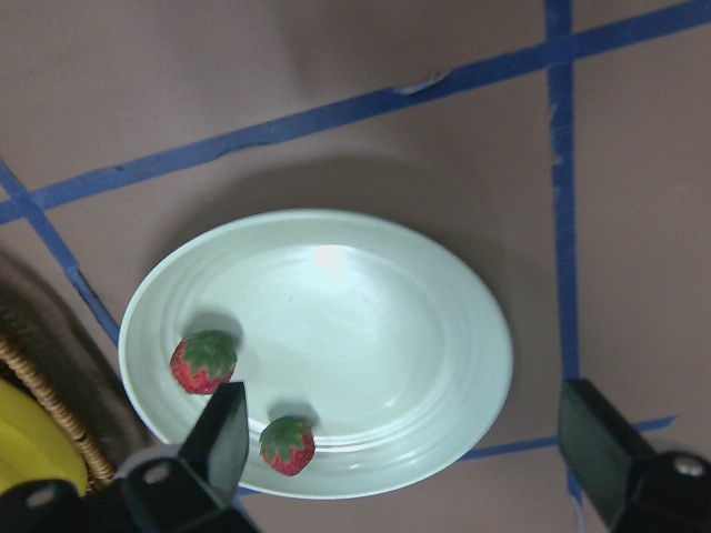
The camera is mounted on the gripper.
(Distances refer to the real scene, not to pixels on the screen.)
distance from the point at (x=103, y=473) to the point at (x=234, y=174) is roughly 18.7 cm
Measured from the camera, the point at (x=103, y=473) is 28.5 cm away.
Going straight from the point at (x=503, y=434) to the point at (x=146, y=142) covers 26.3 cm.
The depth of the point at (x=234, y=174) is 22.5 cm.
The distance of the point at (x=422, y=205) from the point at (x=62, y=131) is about 15.6 cm.
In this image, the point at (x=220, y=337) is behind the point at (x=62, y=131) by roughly 4.9 cm.
